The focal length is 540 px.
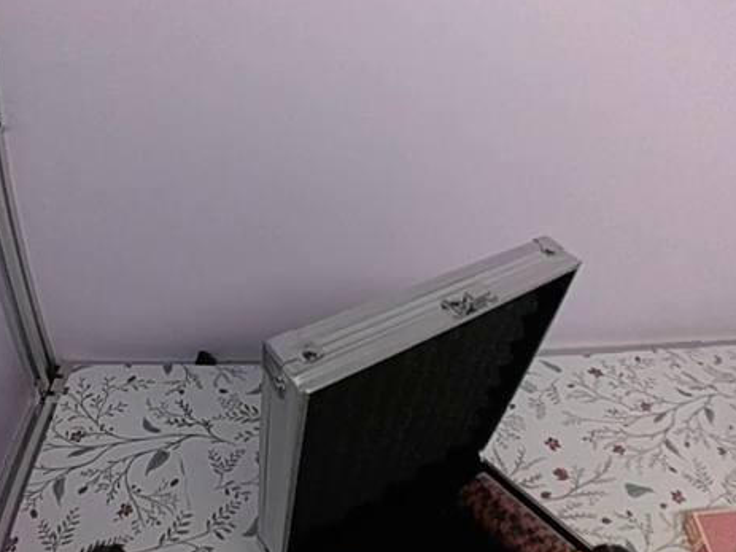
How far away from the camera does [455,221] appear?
1.802ft

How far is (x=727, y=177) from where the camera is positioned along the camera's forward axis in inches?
22.42

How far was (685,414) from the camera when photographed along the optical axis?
1.796ft

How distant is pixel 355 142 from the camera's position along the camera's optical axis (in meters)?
0.493

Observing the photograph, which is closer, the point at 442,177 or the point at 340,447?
the point at 340,447

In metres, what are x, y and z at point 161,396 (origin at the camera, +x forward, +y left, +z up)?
(0.517, 0.211, -0.122)

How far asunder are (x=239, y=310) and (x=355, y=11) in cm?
32.2

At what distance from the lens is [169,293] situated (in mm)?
542

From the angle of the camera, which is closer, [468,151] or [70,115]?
[70,115]

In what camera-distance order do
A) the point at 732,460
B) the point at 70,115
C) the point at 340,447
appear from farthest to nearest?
the point at 732,460 → the point at 70,115 → the point at 340,447

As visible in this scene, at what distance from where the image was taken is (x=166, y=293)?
541 millimetres

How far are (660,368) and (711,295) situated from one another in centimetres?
14.7

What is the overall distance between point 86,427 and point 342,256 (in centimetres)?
31.0

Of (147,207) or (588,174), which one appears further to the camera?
(588,174)

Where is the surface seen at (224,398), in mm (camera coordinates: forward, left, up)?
(525, 145, -123)

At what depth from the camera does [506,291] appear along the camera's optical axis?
0.282 meters

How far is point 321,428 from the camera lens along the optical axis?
263 mm

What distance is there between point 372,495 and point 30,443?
34.5cm

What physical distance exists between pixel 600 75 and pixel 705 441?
1.349 feet

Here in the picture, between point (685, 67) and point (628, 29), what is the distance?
0.090 metres

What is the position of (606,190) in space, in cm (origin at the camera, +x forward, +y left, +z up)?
(55.5, -26.2, 9.7)

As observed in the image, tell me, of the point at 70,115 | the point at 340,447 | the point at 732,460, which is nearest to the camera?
the point at 340,447

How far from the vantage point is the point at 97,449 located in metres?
0.447
